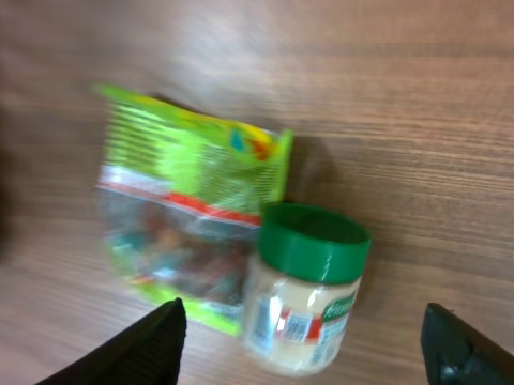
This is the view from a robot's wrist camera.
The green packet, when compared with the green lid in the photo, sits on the left.
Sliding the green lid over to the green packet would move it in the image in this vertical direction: up.
